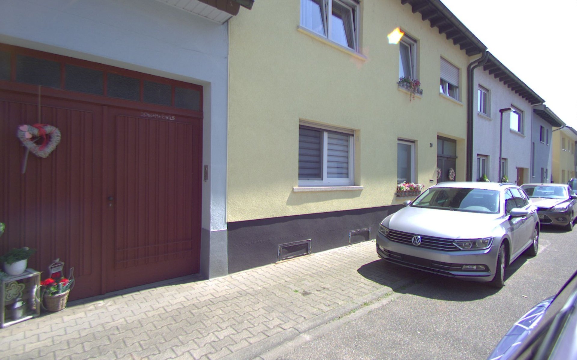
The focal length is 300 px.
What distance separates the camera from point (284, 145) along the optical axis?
534cm

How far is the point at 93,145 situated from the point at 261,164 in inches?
93.8

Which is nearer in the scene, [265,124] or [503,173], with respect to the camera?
[265,124]

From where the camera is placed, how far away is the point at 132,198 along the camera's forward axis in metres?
3.97

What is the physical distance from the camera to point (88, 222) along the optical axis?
144 inches

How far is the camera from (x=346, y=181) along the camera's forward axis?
6.84 m

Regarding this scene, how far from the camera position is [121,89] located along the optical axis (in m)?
3.90

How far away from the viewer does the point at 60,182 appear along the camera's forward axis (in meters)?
3.48

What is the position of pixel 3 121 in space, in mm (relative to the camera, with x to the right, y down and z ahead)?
(-2983, -565, 3164)

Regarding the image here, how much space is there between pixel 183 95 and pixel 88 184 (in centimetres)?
172

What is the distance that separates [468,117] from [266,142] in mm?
9500

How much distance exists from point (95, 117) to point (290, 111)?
3036 millimetres

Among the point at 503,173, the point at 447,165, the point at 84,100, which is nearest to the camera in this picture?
the point at 84,100

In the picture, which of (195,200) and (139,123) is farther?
(195,200)

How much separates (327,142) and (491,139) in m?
10.5

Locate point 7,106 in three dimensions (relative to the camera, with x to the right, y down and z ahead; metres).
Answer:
(-2.95, -0.72, 3.18)

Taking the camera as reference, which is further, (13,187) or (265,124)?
(265,124)

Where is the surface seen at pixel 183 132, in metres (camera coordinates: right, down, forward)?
(-1.49, -0.62, 4.41)

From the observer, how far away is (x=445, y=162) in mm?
10593

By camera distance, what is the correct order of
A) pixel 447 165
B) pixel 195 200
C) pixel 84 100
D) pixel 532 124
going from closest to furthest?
pixel 84 100 → pixel 195 200 → pixel 447 165 → pixel 532 124

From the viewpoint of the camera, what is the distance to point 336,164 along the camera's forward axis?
6.79 metres

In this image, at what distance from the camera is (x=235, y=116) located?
4.69 m

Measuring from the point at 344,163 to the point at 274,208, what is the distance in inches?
104
